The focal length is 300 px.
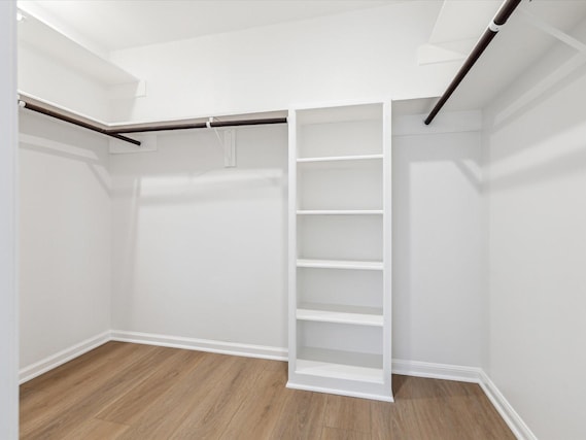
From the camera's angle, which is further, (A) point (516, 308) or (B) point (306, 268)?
(B) point (306, 268)

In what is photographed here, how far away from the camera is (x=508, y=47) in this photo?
4.28ft

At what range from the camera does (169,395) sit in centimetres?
190

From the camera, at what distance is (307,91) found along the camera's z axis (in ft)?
7.45

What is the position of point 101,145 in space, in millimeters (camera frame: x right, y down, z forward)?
(-1664, -644, 2653)

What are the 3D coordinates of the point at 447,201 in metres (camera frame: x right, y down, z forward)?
(1.06, -0.13, 2.07)

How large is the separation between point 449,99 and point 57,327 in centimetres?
314

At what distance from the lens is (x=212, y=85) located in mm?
2477

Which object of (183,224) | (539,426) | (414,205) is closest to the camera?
(539,426)

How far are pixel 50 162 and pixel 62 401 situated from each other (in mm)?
1599

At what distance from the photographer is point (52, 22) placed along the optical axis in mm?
2187

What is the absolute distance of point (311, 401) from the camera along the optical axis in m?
1.84

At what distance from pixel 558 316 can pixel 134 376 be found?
8.09 ft

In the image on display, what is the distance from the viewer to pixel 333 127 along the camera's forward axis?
87.4 inches

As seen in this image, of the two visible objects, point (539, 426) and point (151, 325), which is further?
point (151, 325)

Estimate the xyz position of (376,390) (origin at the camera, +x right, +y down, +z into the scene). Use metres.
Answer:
(0.51, 1.05, 1.86)

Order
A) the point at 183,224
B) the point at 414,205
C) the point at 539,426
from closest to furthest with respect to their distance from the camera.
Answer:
1. the point at 539,426
2. the point at 414,205
3. the point at 183,224

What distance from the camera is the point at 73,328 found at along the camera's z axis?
7.91ft

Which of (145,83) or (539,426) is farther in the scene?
(145,83)

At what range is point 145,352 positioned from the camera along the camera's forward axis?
2.47 metres

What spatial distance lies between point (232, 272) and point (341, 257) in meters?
0.89

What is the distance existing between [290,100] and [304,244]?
43.3 inches

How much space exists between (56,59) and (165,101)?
2.50ft
